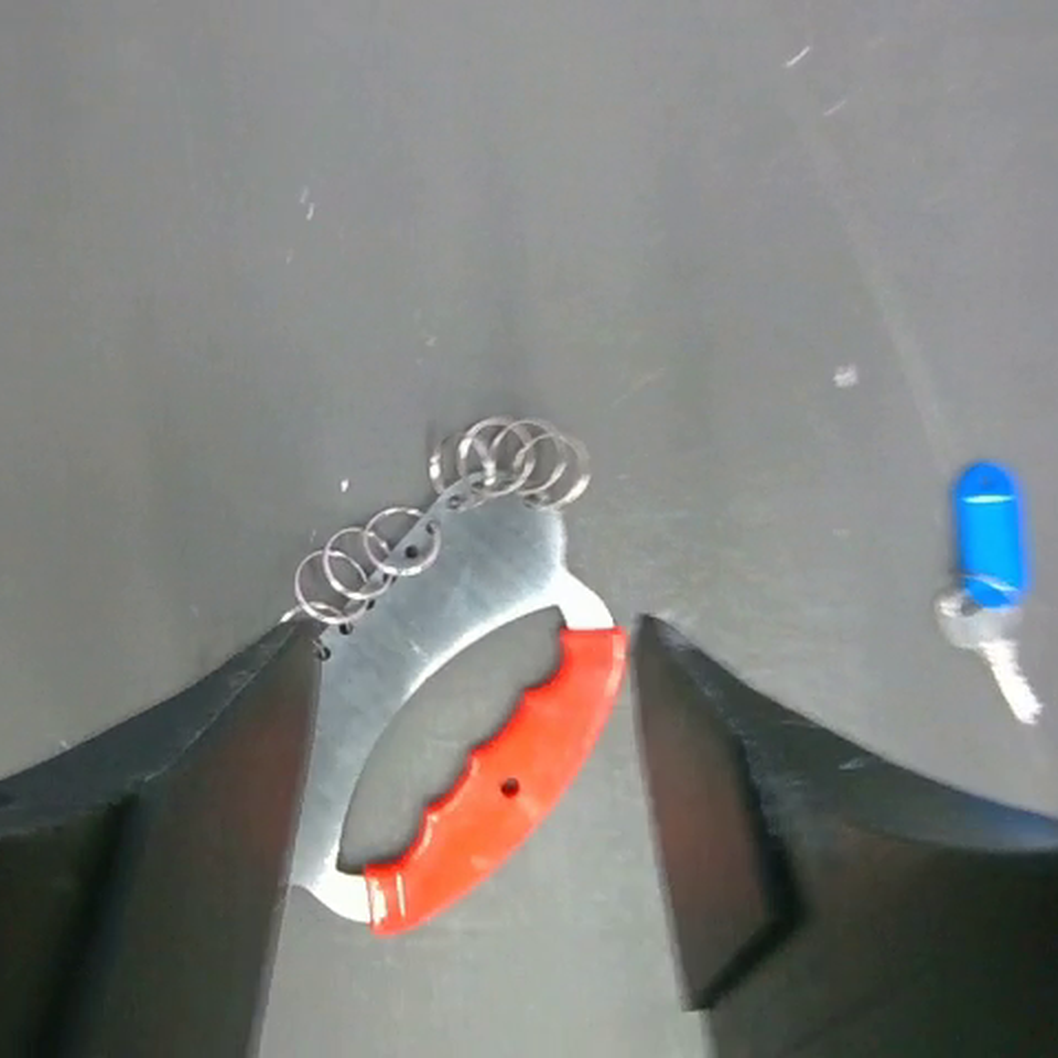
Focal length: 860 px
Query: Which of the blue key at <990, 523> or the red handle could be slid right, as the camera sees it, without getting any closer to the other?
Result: The blue key.
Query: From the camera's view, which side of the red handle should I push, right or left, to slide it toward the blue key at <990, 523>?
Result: Left.
